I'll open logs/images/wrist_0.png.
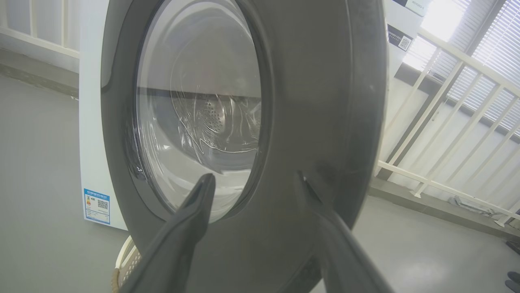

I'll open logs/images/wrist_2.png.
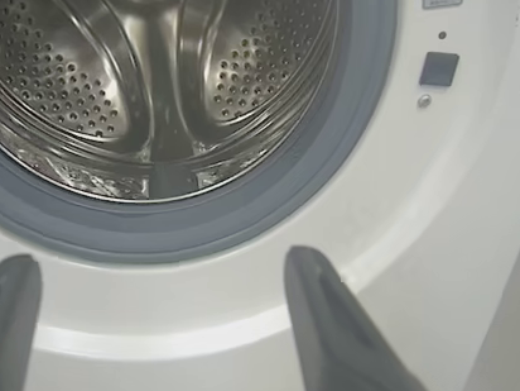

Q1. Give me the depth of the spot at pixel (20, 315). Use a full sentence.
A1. Relative to the camera, the spot at pixel (20, 315) sits at a depth of 0.09 m.

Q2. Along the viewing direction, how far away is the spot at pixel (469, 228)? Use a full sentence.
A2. From the viewpoint of this photo, the spot at pixel (469, 228) is 0.47 m away.

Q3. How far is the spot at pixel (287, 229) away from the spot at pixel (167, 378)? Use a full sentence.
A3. Measured in 3D, the distance from the spot at pixel (287, 229) to the spot at pixel (167, 378) is 0.16 m.

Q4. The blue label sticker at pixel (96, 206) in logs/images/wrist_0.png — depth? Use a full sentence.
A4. From where the picture was taken, the blue label sticker at pixel (96, 206) in logs/images/wrist_0.png is about 0.52 m away.

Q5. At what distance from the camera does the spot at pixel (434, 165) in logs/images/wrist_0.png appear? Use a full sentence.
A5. From the lens, the spot at pixel (434, 165) in logs/images/wrist_0.png is about 1.54 m away.

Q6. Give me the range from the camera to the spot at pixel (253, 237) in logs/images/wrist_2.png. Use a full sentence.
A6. The camera depth at the spot at pixel (253, 237) in logs/images/wrist_2.png is 0.47 m.

